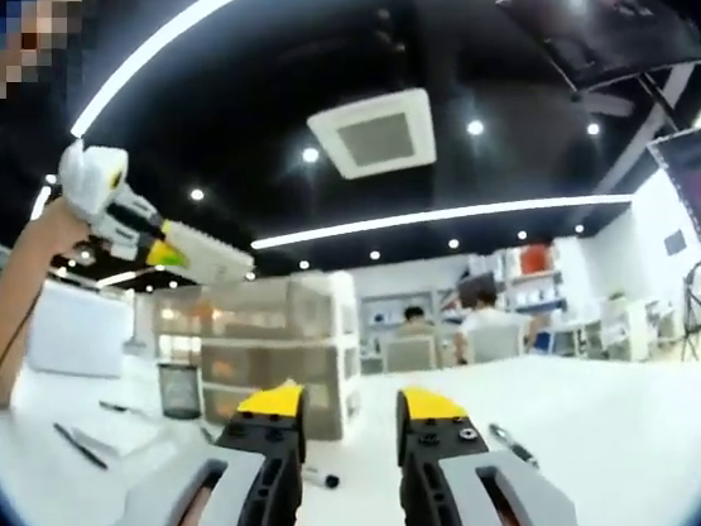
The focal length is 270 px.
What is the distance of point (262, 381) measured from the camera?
1.092 feet

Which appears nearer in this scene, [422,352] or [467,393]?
[467,393]

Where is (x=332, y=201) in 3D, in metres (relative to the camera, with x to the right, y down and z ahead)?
(-0.234, -0.804, 3.459)

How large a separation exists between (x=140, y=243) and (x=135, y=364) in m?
1.218

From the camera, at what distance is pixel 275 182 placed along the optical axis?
9.800ft

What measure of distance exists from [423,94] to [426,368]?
2.125 m

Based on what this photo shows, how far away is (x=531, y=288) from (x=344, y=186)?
3.985 meters

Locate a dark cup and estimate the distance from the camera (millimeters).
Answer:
(178, 388), 355 millimeters

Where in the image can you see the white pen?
(315, 474)

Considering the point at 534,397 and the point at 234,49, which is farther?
the point at 234,49

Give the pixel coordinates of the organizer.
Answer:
(269, 344)

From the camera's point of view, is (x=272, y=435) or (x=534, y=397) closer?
(x=272, y=435)

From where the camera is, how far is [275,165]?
2.690 metres

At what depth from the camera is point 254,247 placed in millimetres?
4443

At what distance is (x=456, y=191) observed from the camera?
333.8cm

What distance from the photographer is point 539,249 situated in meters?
4.421

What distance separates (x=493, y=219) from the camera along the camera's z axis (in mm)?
4101

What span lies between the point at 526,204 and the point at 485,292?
1.992 meters

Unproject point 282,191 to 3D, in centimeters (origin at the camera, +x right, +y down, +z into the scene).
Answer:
(-84.3, -88.0, 315.9)

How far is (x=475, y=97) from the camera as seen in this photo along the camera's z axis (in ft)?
6.255
